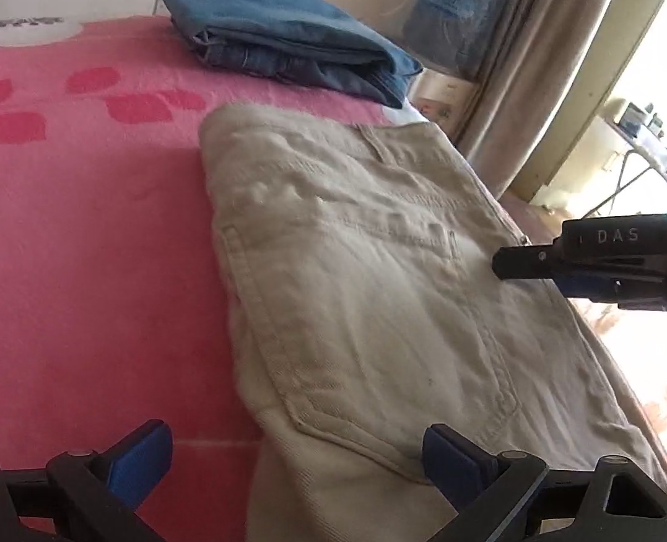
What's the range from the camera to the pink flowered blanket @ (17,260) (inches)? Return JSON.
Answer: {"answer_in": 6.8}
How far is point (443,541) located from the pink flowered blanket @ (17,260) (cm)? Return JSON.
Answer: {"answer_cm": 19.9}
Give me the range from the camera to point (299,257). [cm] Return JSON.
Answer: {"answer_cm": 17.3}
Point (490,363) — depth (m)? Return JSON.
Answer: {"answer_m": 0.178}
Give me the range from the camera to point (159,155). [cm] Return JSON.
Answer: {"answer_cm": 25.9}
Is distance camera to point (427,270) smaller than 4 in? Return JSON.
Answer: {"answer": false}
